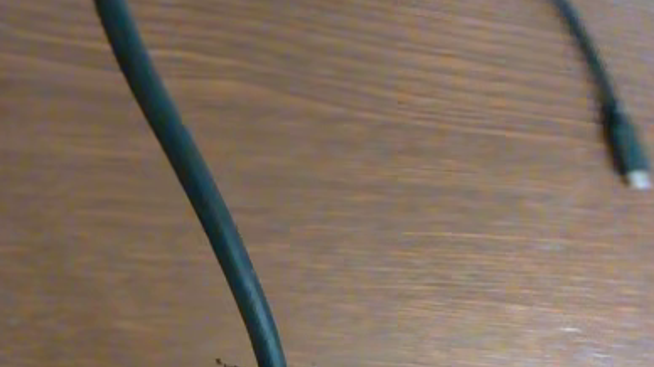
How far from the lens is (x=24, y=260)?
0.169m

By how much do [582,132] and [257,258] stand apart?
15.7 cm

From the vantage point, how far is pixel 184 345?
0.179 metres

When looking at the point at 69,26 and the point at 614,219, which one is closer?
the point at 69,26

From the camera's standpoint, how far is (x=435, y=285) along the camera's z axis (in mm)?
212

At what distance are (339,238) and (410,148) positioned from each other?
48mm

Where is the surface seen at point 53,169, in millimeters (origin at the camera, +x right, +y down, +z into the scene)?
(-92, -5, 178)

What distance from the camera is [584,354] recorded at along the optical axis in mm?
226

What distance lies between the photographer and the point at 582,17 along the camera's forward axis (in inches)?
10.48

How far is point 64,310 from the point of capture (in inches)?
6.67

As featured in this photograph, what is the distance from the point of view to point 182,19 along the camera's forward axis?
0.671 feet

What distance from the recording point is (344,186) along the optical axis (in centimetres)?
21.0

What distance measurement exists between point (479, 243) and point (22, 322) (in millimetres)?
168

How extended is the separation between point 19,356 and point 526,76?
226 millimetres

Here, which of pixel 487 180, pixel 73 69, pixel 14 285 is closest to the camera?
pixel 14 285

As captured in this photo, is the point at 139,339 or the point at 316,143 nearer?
the point at 139,339

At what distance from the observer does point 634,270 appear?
0.243 metres

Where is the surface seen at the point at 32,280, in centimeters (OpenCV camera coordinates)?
(-9.5, 3.1, 16.9)

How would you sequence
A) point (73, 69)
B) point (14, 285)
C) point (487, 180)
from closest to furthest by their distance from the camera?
point (14, 285) < point (73, 69) < point (487, 180)

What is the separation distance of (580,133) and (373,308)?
12.6 cm

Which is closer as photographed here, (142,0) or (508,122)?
(142,0)

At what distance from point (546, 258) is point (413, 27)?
0.363 feet

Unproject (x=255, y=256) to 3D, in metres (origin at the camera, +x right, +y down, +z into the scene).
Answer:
(-0.026, 0.026, 0.193)
